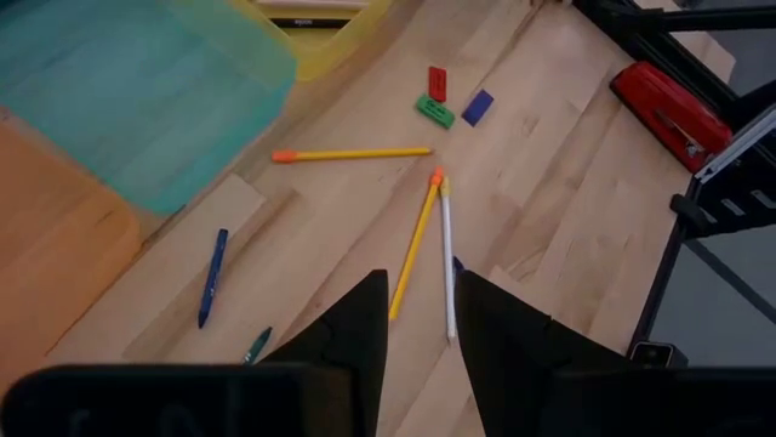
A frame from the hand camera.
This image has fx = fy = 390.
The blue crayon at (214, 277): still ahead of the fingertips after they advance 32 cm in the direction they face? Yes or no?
no
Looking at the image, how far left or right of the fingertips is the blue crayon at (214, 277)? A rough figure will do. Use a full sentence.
To line the gripper up with the blue crayon at (214, 277), it needs to move 0.17 m to the left.
